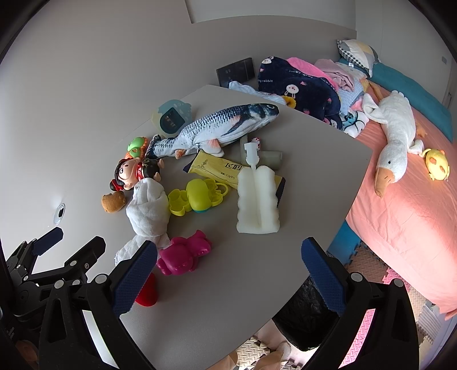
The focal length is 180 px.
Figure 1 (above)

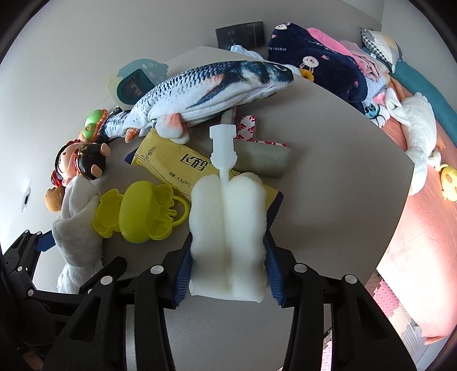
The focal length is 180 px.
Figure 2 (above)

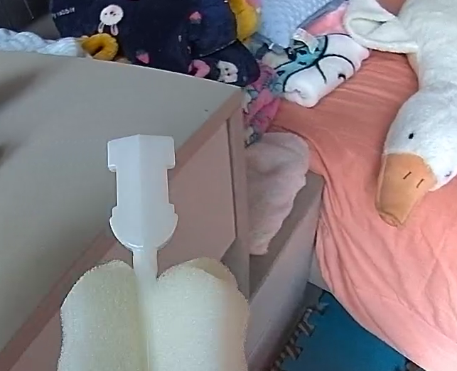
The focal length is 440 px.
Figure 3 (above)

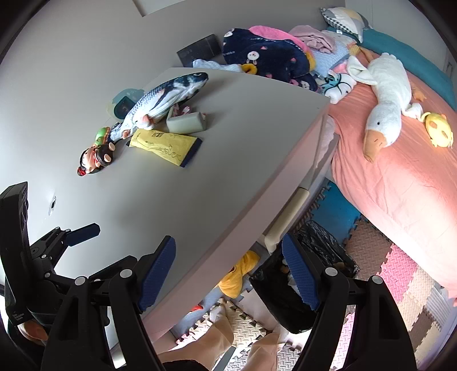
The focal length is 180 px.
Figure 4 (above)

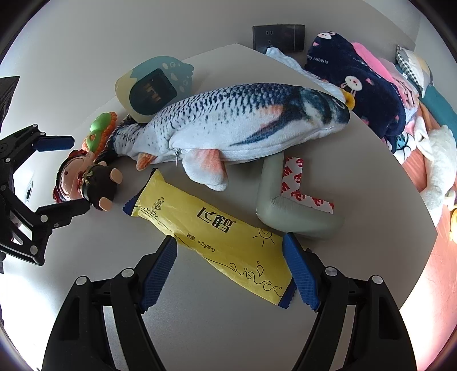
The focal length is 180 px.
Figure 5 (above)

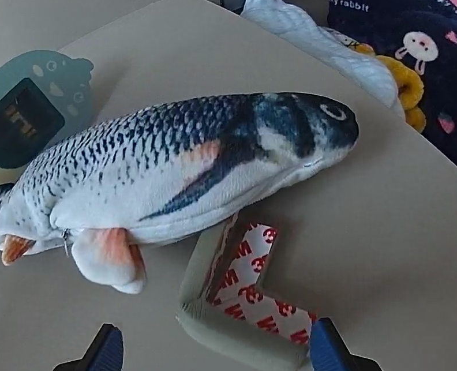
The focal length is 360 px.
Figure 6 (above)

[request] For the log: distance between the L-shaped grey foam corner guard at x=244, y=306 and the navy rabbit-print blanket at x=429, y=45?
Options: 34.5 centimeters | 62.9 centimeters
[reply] 34.5 centimeters
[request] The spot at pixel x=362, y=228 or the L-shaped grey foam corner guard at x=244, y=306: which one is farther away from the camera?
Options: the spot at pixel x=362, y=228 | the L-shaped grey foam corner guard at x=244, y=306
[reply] the spot at pixel x=362, y=228
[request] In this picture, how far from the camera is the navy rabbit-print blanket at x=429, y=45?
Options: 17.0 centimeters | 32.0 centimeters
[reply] 32.0 centimeters
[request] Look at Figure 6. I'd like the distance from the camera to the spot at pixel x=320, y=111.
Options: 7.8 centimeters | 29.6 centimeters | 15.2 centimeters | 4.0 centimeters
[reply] 15.2 centimeters
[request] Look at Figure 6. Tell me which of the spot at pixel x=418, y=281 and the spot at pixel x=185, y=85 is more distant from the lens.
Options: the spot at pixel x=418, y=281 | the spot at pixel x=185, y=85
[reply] the spot at pixel x=185, y=85
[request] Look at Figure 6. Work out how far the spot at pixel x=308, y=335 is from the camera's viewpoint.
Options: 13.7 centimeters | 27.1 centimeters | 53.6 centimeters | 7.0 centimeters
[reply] 13.7 centimeters
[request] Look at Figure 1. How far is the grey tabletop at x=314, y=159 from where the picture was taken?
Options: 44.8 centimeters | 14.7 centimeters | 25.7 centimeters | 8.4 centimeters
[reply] 25.7 centimeters
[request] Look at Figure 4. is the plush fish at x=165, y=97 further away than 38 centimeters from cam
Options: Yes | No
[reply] No
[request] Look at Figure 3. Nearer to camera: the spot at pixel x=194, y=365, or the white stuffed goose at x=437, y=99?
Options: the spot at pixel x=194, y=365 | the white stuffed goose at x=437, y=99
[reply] the spot at pixel x=194, y=365
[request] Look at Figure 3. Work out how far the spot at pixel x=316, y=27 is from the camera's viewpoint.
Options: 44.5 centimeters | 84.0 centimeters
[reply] 84.0 centimeters
